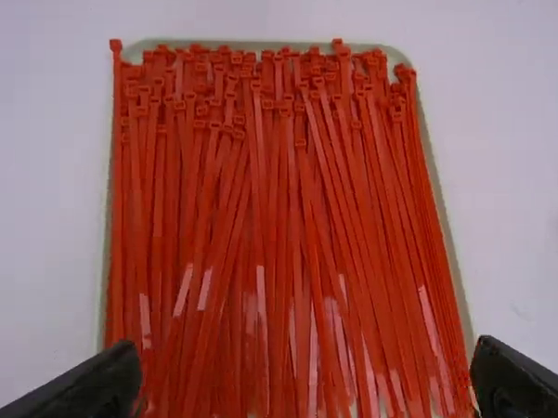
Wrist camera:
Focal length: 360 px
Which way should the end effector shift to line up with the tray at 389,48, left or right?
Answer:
right
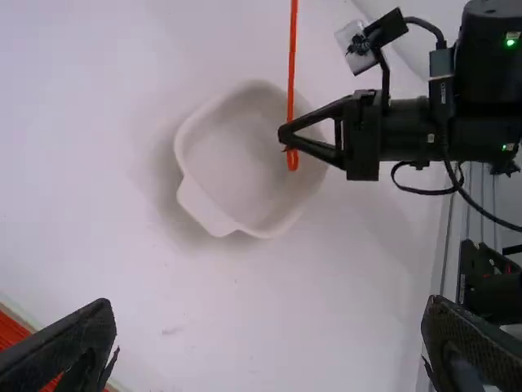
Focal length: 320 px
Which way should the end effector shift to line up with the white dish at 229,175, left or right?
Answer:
left
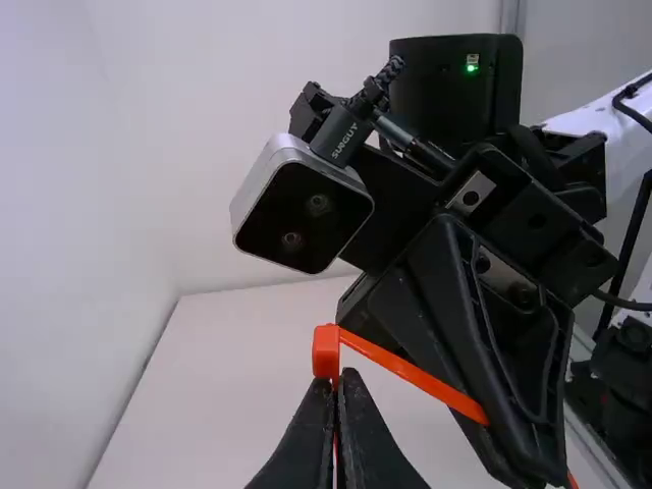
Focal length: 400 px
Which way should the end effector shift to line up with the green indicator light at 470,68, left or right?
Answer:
right
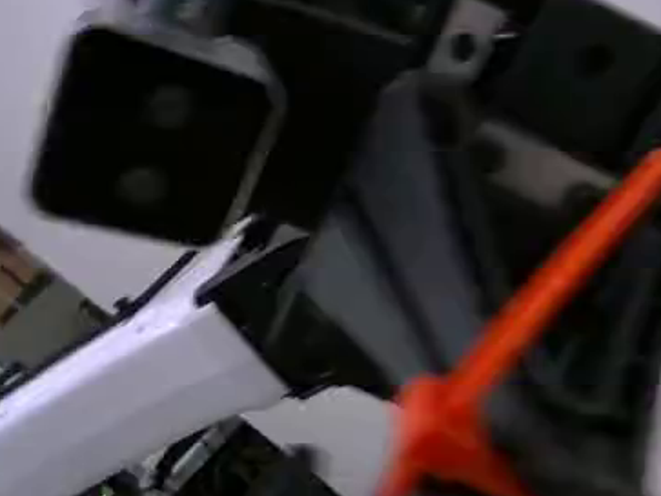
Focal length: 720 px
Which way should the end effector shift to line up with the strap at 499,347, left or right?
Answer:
right
